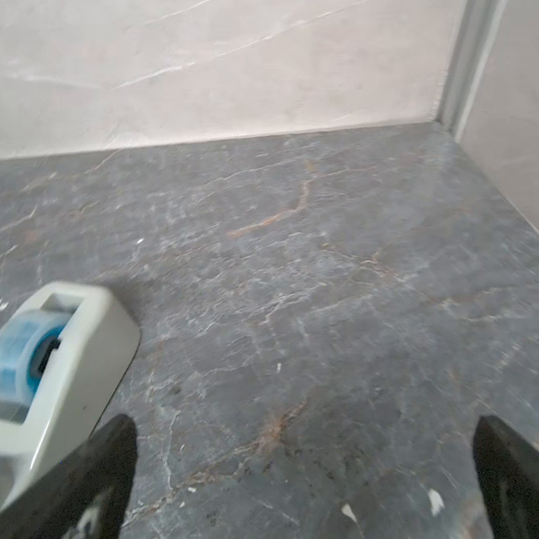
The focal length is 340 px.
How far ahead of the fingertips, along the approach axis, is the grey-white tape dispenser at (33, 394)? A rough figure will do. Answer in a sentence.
The remaining forward travel before the fingers are even with the grey-white tape dispenser at (33, 394) is 7 centimetres.
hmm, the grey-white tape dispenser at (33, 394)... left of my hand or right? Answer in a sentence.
The grey-white tape dispenser at (33, 394) is positioned to the gripper's left.
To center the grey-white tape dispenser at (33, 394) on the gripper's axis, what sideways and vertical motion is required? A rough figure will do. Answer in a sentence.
It's 14 centimetres left and 7 centimetres down in the gripper's frame.
